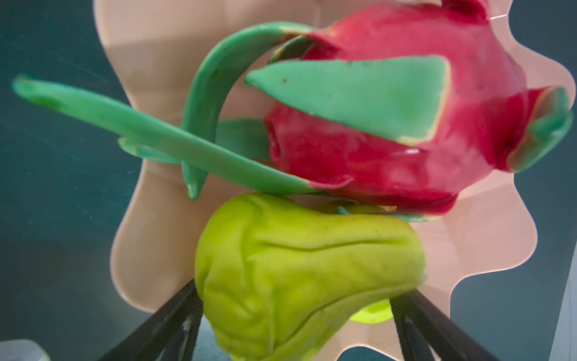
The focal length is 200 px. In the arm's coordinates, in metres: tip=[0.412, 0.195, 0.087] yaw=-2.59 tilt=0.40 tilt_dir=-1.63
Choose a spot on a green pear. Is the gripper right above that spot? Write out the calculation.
Green pear: pixel (306, 268)
Where the gripper would land: (300, 296)
Error right in the picture ~ -0.005 m (as if seen from straight overhead; perspective puts the point's pixel right of the landing spot)
Error up in the picture ~ 0.026 m
Picture right, in the arm's axes = (cos(yaw), sin(yaw)) = (cos(-2.59), sin(-2.59)) = (-0.852, -0.524)
Picture up, in the arm's axes = (-sin(yaw), cos(yaw)) = (0.524, -0.852)
Move = error right * picture right + error up * picture up = -0.005 * (-0.852, -0.524) + 0.026 * (0.524, -0.852) = (0.018, -0.020) m
Target = tip + move = (0.412, 0.195) + (0.018, -0.020) = (0.430, 0.175) m
Length of the move = sqrt(0.018**2 + (-0.020)**2) = 0.027 m
Lined up (within 0.02 m)? 0.027 >= 0.02, so no
